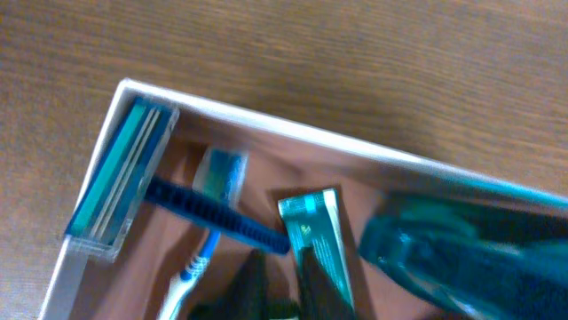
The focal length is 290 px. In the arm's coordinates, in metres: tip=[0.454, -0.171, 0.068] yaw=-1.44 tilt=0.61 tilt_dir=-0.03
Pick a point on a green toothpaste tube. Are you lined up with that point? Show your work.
Green toothpaste tube: pixel (308, 210)
Where the gripper would land if lowered straight down: (271, 242)
Error right in the image ≈ 0.022 m
Error up in the image ≈ 0.016 m
Image right, in the arm's axes = (cos(yaw), sin(yaw)) = (cos(-1.44), sin(-1.44)) = (0.130, -0.991)
Image up, in the arm's axes = (-sin(yaw), cos(yaw)) = (0.991, 0.130)
Move = error right × image right + error up × image up = 0.022 × (0.130, -0.991) + 0.016 × (0.991, 0.130) = (0.019, -0.020) m
New position = tip + move = (0.454, -0.171) + (0.019, -0.020) = (0.473, -0.191) m
Distance to move = √(0.019² + (-0.020)²) = 0.028 m
Lined up (within 0.02 m)? 0.028 ≥ 0.02, so no
